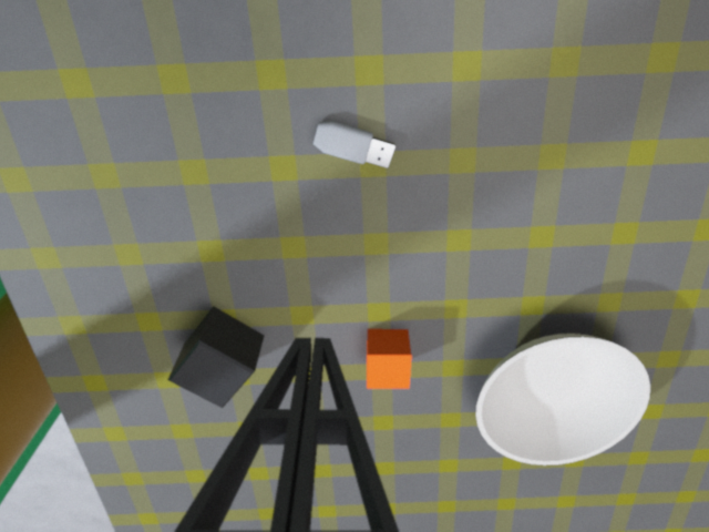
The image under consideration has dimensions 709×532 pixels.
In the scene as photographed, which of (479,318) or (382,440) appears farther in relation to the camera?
(382,440)

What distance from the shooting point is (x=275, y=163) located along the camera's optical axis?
274 millimetres

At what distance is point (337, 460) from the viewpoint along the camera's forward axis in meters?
0.384

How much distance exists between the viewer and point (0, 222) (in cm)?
29.3

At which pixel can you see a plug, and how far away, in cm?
(352,144), 26.1 cm

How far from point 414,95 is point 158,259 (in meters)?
0.165

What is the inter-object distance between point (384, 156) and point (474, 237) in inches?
2.76

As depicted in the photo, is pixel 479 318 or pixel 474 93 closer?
pixel 474 93

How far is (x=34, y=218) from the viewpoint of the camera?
0.292 m

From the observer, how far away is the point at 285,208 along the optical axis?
0.941ft

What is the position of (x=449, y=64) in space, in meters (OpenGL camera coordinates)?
(0.044, 0.094, -0.249)

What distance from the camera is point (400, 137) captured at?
0.267 metres

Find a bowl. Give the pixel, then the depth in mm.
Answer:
(562, 399), 347 mm

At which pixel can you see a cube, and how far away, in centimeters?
(388,359), 30.5 centimeters

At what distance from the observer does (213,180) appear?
11.00 inches

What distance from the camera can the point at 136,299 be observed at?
0.317m

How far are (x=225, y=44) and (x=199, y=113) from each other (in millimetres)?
35

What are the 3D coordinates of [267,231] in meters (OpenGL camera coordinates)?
(-0.047, 0.019, -0.293)

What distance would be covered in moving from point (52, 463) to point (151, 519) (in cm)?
138.5

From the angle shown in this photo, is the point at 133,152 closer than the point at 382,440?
Yes
